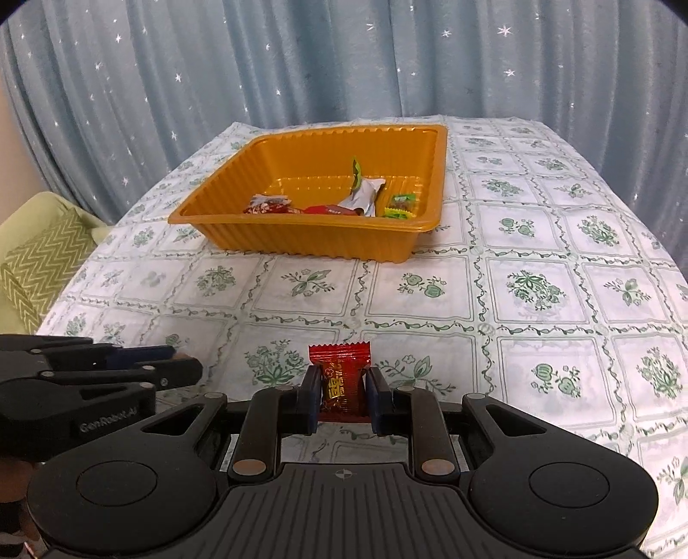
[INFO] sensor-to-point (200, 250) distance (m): 0.360
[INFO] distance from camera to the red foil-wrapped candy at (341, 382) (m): 0.140
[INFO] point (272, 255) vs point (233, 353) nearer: point (233, 353)
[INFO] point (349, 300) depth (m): 0.265
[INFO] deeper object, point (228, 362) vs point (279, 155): point (279, 155)
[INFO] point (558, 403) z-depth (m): 0.166
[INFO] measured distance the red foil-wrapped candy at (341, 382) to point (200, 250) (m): 0.295
